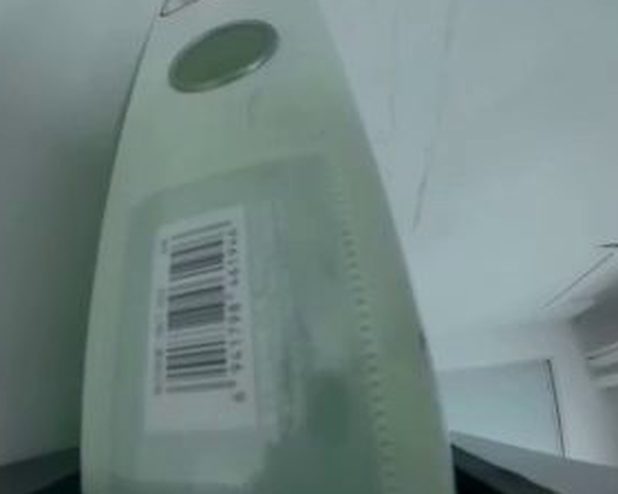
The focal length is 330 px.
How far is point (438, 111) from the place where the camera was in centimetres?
68.3

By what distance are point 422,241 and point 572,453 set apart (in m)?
2.043

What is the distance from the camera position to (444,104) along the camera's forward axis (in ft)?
2.186

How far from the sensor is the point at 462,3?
47.7 cm

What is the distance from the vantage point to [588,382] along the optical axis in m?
1.866

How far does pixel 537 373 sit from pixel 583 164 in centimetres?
185.0

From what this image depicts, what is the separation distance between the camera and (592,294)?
1.725m

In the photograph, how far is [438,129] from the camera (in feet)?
2.377

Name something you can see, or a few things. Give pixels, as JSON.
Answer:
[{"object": "sleeve", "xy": [246, 371]}]

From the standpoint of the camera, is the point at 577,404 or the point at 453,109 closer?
the point at 453,109

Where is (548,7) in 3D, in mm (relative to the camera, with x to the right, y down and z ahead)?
(428, -430, 460)

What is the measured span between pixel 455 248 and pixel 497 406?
5.038 ft

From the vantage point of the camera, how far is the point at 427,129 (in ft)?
2.382

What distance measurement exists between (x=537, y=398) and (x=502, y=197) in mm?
1842

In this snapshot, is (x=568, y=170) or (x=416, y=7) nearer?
(x=416, y=7)

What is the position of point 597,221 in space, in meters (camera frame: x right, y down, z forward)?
(1.072, -0.109, 1.040)

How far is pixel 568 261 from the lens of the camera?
1326mm
